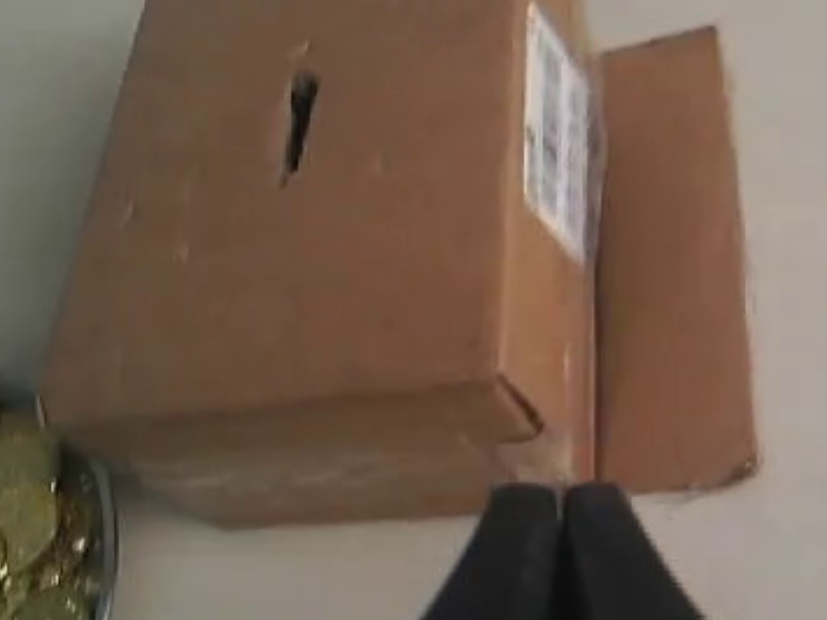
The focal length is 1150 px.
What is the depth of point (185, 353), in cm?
30.9
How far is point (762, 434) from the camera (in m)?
0.368
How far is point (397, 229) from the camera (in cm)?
31.3
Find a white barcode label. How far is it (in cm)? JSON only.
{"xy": [553, 80], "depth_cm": 36.9}
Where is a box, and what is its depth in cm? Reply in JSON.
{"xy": [327, 320], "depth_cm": 30.3}
